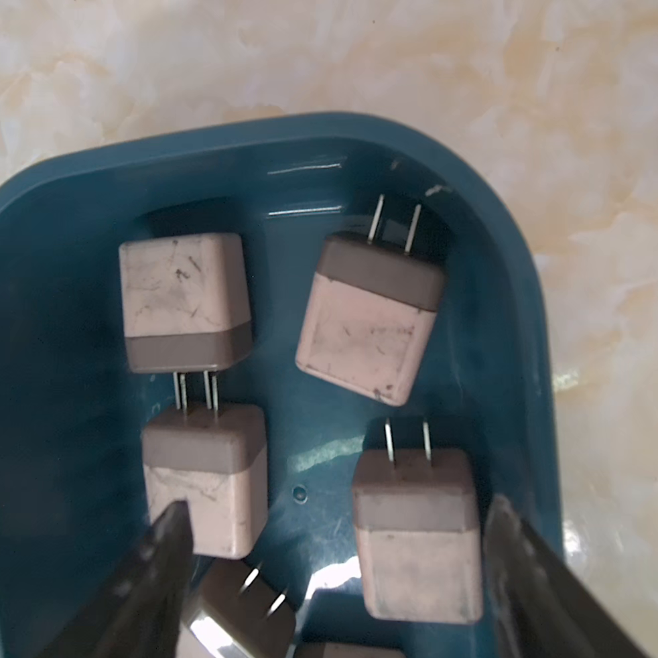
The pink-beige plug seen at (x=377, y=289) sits 70 mm from the gripper's fingertips.
